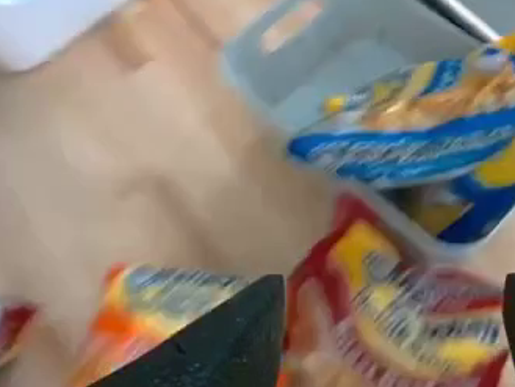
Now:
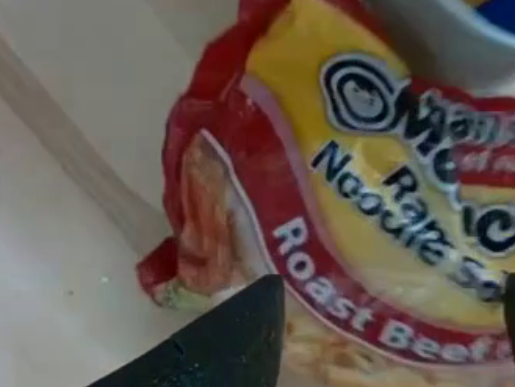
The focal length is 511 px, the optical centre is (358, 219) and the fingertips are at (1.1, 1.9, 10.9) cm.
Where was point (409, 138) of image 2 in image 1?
[399, 287]
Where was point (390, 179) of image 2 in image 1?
[389, 304]
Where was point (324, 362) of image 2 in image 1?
out of view
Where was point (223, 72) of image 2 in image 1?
[319, 255]
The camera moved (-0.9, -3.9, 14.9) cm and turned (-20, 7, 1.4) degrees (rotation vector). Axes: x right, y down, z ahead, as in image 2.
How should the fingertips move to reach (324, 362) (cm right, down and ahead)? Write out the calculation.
Match in image 1: out of view, so can't triangulate
Depth ≈ 12.6 cm
Right of the camera = (x − centre x) × depth ÷ focal length = (324 − 358) × 12.6 ÷ 511 = -0.8 cm
Down from the camera = (y − centre y) × depth ÷ focal length = (362 − 219) × 12.6 ÷ 511 = 3.5 cm
From the fingertips = (right, down, depth) − fingertips = (-0.8, 3.5, 12.6) − (1.1, 1.9, 10.9) = (-1.9, 1.6, 1.7) cm
If I closed now, would that point be between the fingertips? no
